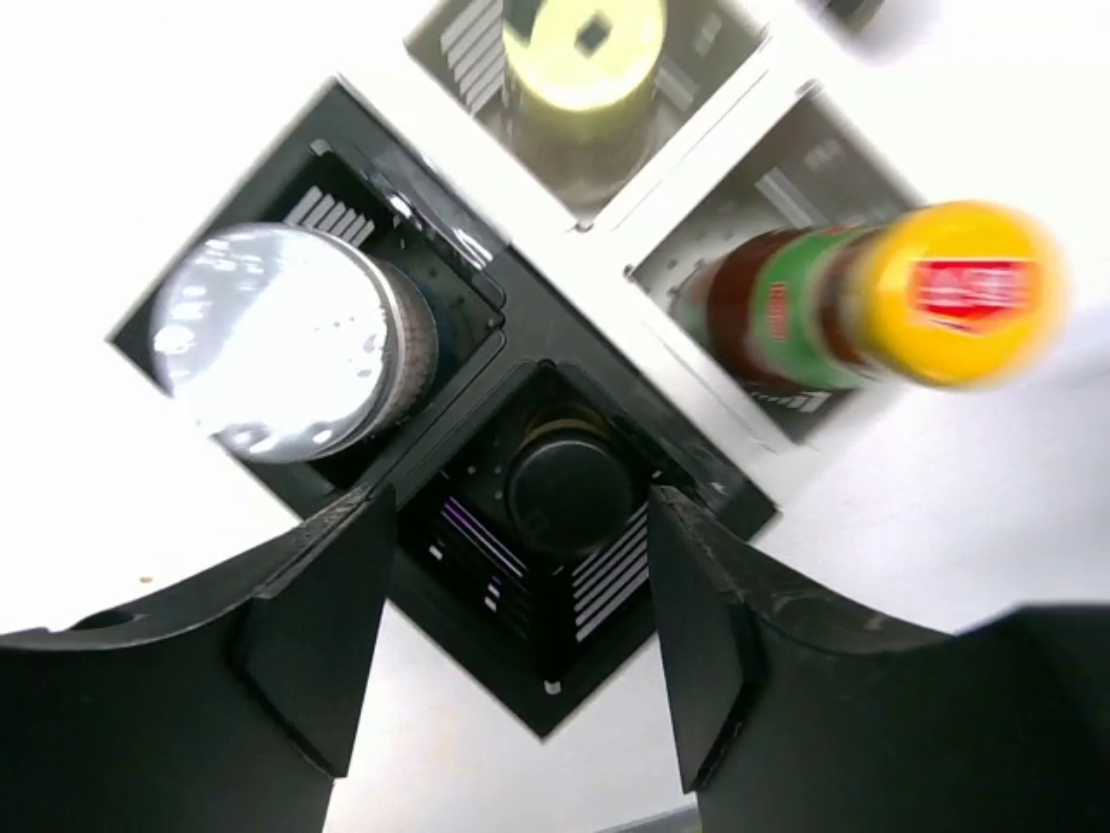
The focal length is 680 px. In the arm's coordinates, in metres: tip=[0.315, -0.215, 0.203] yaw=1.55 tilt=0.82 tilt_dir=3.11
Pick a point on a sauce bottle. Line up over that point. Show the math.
Sauce bottle: at (942, 295)
Spot straight below the gripper: (525, 463)
Offset right in the picture: about 0.075 m
Offset up in the picture: about 0.042 m
Picture right, in the arm's axes = (cos(yaw), sin(yaw)) = (cos(1.55), sin(1.55)) = (0.021, 1.000)
Picture up, in the arm's axes = (-sin(yaw), cos(yaw)) = (-1.000, 0.021)
Move = offset right * picture right + offset up * picture up = 0.075 * (0.021, 1.000) + 0.042 * (-1.000, 0.021) = (-0.040, 0.076) m
New position = tip + move = (0.315, -0.215) + (-0.040, 0.076) = (0.275, -0.139) m
Distance to move = sqrt((-0.040)^2 + 0.076^2) = 0.086 m
Lined up before the move (within 0.02 m)? 0.086 >= 0.02, so no
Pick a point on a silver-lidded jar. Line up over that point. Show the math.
Silver-lidded jar: at (295, 346)
Spot straight below the gripper: (525, 463)
Offset right in the picture: about -0.053 m
Offset up in the picture: about 0.035 m
Picture right, in the arm's axes = (cos(yaw), sin(yaw)) = (cos(1.55), sin(1.55)) = (0.021, 1.000)
Picture up, in the arm's axes = (-sin(yaw), cos(yaw)) = (-1.000, 0.021)
Move = offset right * picture right + offset up * picture up = -0.053 * (0.021, 1.000) + 0.035 * (-1.000, 0.021) = (-0.036, -0.052) m
New position = tip + move = (0.315, -0.215) + (-0.036, -0.052) = (0.279, -0.267) m
Distance to move = sqrt((-0.036)^2 + (-0.052)^2) = 0.063 m
Lined up before the move (within 0.02 m)? 0.063 >= 0.02, so no
